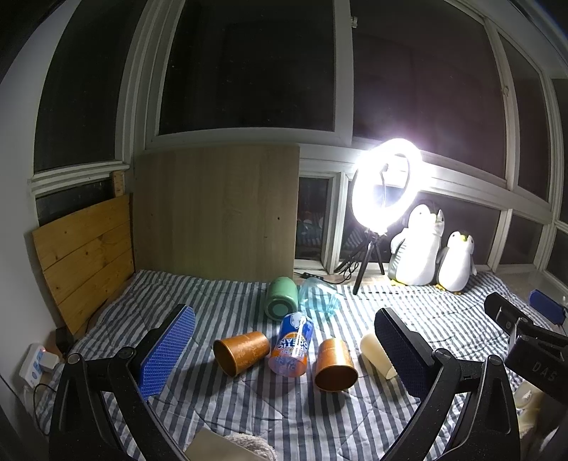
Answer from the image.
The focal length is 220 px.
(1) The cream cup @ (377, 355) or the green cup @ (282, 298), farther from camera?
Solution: The green cup.
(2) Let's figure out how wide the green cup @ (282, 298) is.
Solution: 76 millimeters.
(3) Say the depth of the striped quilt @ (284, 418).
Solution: 257 millimeters.
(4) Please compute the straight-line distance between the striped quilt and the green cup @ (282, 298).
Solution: 263 millimeters.
